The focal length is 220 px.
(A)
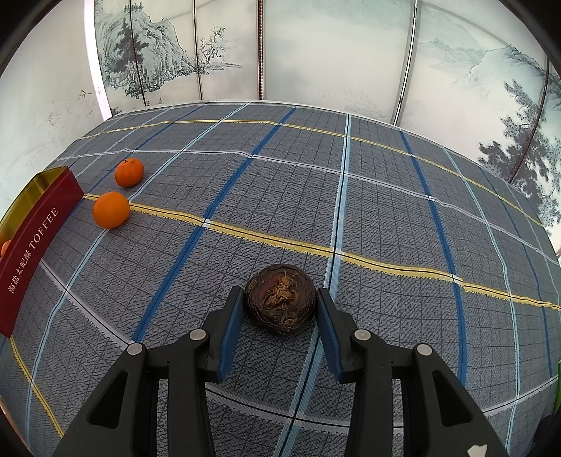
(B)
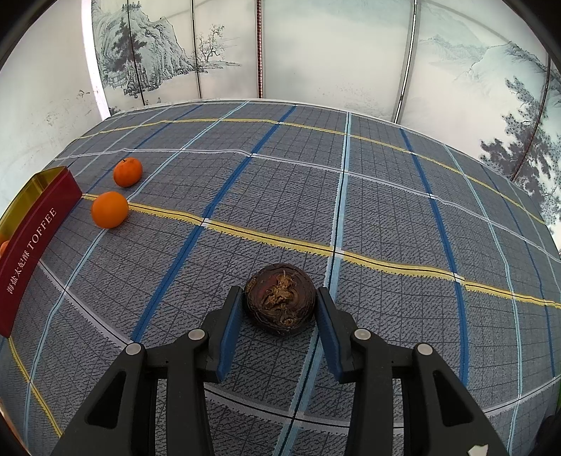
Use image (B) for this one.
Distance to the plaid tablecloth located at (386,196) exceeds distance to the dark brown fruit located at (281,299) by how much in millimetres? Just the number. 95
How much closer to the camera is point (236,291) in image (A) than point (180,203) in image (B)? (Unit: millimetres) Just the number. 70
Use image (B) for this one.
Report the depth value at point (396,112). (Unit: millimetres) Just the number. 577
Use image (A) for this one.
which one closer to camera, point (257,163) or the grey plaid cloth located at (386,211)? grey plaid cloth located at (386,211)
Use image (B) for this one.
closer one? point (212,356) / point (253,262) point (212,356)
